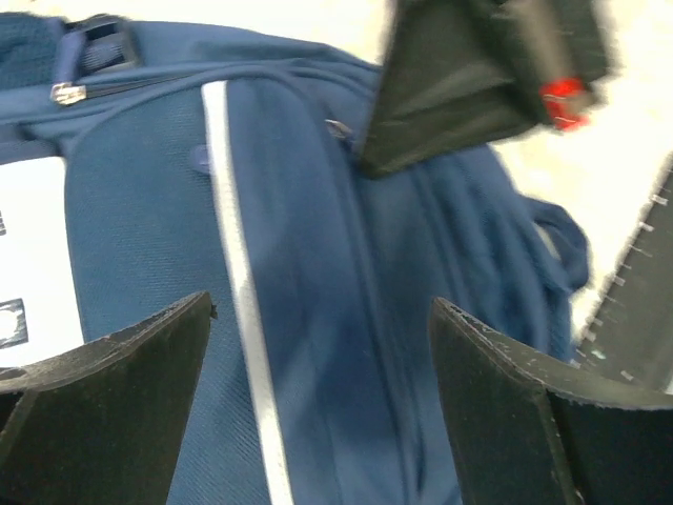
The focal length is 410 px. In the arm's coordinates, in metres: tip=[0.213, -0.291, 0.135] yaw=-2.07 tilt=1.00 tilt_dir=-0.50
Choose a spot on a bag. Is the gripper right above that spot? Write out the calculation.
Bag: at (204, 141)
Where the gripper would land: (322, 304)
Gap right in the picture ≈ -0.059 m
Gap up in the picture ≈ 0.078 m
Picture right, in the arm's axes = (cos(yaw), sin(yaw)) = (cos(-2.07), sin(-2.07)) = (-0.479, -0.878)
Picture up, in the arm's axes = (-sin(yaw), cos(yaw)) = (0.878, -0.479)
Move = gap right × picture right + gap up × picture up = -0.059 × (-0.479, -0.878) + 0.078 × (0.878, -0.479) = (0.097, 0.014) m
Goal = tip + move = (0.213, -0.291) + (0.097, 0.014) = (0.310, -0.277) m
Length of the move = √(0.097² + 0.014²) = 0.098 m
Lined up (within 0.02 m)? 0.098 ≥ 0.02, so no
